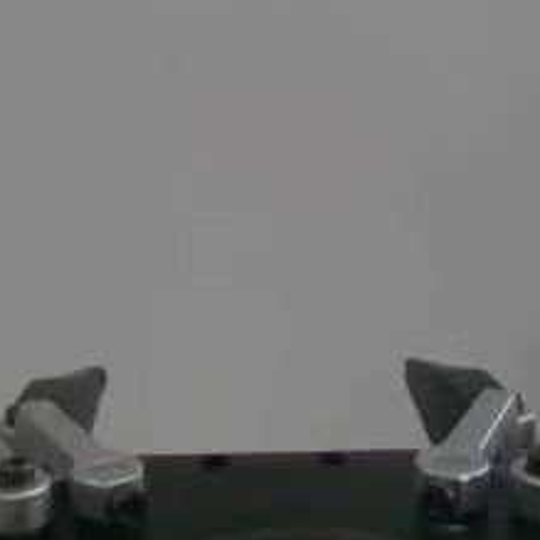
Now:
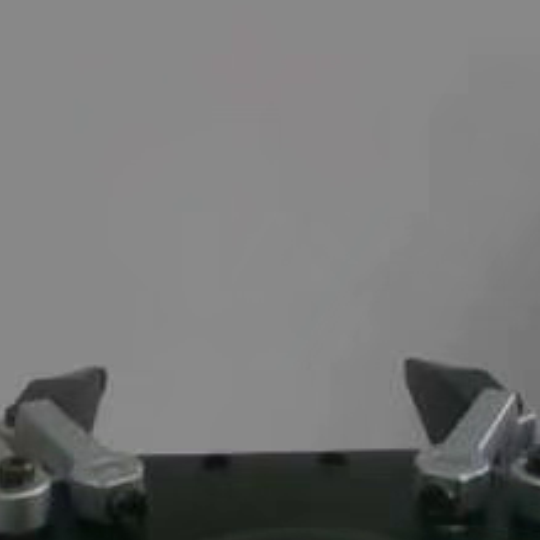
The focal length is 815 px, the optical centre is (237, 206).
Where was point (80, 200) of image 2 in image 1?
[99, 303]
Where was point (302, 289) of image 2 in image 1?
[335, 386]
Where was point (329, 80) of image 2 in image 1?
[354, 164]
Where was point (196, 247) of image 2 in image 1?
[222, 347]
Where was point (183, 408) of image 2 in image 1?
hidden
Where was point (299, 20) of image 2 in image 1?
[321, 104]
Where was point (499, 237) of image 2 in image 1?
out of view
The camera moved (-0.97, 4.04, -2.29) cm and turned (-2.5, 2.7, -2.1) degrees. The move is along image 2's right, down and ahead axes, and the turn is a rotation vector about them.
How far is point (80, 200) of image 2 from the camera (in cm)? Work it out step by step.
In image 1: (99, 303)
Lens distortion: small
With the camera's turn undone = (99, 303) rotated by (2.5, -2.7, 2.1) degrees = (57, 262)
Parallax in y = 262 − 200 = 62 px
Pixels from centre = 262 − 206 = 56 px
Depth = (focal length × move down − pixels from centre × move ahead) ÷ parallax = (815 × 4.04 − 56 × (-2.29)) ÷ 62 = (3292.6 − (-128.24)) ÷ 62 = 3420.84 ÷ 62 = 55.2 cm
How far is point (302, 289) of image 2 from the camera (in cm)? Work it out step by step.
In image 1: (335, 386)
Lens distortion: small
With the camera's turn undone = (335, 386) rotated by (2.5, -2.7, 2.1) degrees = (290, 351)
Parallax in y = 351 − 289 = 62 px
Pixels from centre = 351 − 206 = 145 px
Depth = (focal length × move down − pixels from centre × move ahead) ÷ parallax = (815 × 4.04 − 145 × (-2.29)) ÷ 62 = (3292.6 − (-332.05)) ÷ 62 = 3624.65 ÷ 62 = 58.5 cm
